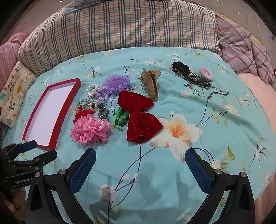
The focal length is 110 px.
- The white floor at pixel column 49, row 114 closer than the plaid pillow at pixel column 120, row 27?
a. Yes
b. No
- a
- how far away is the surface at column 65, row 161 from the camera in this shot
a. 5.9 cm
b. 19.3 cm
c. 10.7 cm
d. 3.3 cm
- b
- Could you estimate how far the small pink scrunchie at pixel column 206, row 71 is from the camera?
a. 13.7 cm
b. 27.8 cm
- b
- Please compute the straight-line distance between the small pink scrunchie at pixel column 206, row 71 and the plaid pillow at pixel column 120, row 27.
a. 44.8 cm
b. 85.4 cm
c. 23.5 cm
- a
